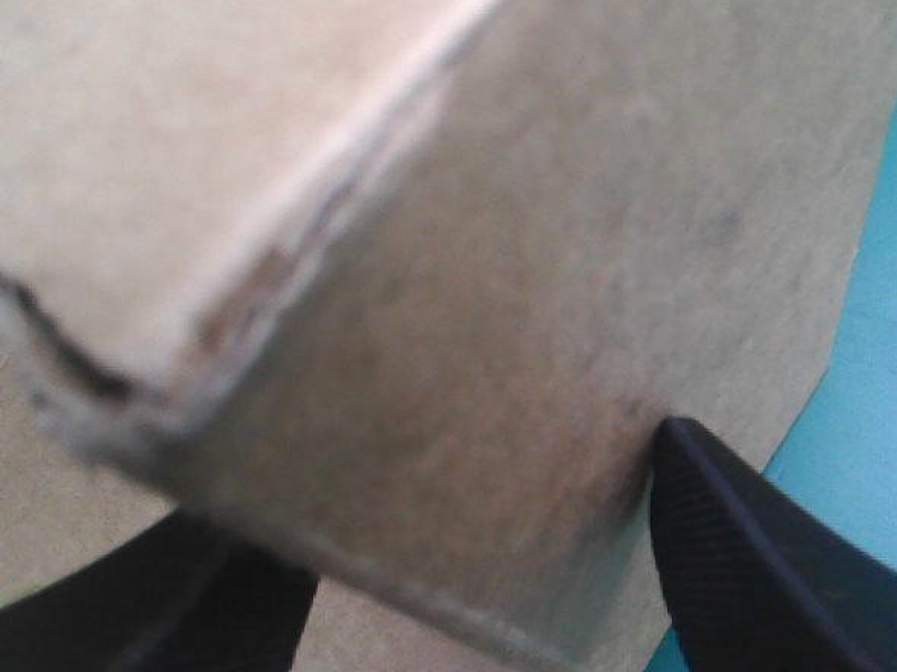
Input: Please give the three-axis offset from the jaws to the box at column 532, row 247. Answer in centimeters. A rough figure will do.
Output: 0 to the right / 5 up / 4 back
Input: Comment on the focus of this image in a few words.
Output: Blurry and soft.
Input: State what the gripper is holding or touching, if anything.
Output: The gripper appears to be touching a piece of brown cardboard.
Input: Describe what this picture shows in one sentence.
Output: A close-up of brown cardboard with a worn, torn edge, with two dark ribbed gripper fingers at the bottom and a blue surface on the right.
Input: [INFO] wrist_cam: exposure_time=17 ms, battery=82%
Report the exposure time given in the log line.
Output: The exposure time is 17 ms.
